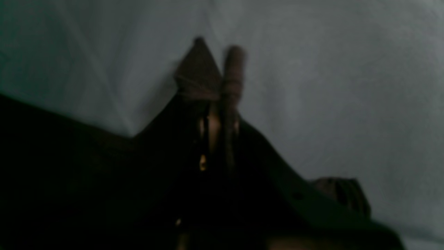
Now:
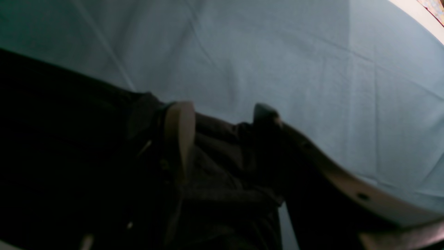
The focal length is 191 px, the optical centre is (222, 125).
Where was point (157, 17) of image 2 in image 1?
[159, 18]
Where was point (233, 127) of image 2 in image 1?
hidden
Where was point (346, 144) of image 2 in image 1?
out of view
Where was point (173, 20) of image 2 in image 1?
[180, 17]
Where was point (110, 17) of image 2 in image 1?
[104, 33]
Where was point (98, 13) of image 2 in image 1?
[92, 30]
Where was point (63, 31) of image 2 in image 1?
[59, 63]
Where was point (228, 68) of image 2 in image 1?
[264, 83]
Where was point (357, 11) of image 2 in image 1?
out of view
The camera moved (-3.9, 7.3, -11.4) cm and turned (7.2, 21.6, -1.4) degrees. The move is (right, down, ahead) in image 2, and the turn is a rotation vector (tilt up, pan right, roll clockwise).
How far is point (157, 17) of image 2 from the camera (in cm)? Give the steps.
In image 1: (159, 18)
Lens distortion: small
Without the rotation = (159, 18) rotated by (-7.2, -21.6, 1.4) degrees = (74, 26)
Shift in x = 74 - 157 = -83 px
Pixels from centre = 74 - 222 = -148 px
Depth = (focal length × move right - pixels from centre × move ahead) / shift = (191 × (-3.9) - (-148) × (-11.4)) / (-83) = (-744.9 - 1687.2) / (-83) = -2432.1 / (-83) = 29.3 cm
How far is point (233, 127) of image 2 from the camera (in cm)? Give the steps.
In image 1: hidden, so can't triangulate
Estimated depth ≈ 26.9 cm
